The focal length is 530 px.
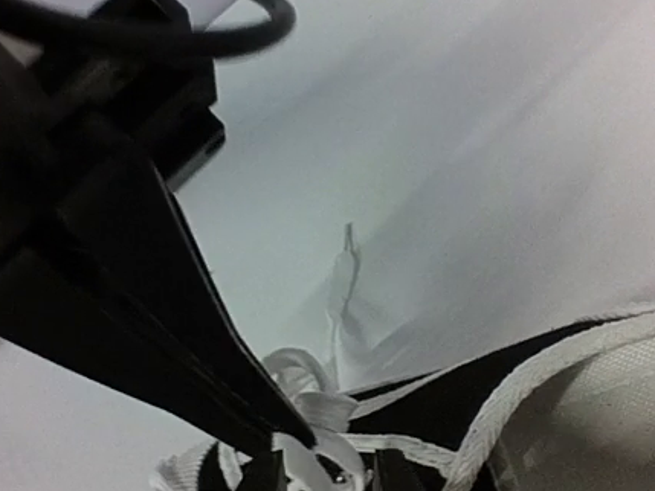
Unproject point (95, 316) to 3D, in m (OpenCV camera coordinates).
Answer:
(-0.046, 0.015, 0.097)

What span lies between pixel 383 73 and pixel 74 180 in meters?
0.264

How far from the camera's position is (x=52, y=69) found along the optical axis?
0.094 m

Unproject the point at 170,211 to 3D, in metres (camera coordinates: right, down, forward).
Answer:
(-0.031, -0.006, 0.100)

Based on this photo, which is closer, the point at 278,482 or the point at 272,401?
the point at 278,482

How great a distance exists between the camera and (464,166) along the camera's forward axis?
24.8 centimetres

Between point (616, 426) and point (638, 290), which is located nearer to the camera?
point (616, 426)

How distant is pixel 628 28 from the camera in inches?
9.19

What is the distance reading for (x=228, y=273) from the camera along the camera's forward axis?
0.298 metres

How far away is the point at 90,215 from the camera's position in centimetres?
9.3

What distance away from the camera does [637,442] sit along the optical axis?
0.128m

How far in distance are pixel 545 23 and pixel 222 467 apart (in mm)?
282

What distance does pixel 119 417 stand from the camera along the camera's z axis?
0.283m

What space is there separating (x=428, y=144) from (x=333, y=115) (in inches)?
3.17

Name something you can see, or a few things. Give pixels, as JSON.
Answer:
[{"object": "lace", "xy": [315, 461]}]

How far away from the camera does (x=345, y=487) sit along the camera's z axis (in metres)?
0.126

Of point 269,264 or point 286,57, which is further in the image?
point 286,57

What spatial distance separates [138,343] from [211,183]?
0.268m
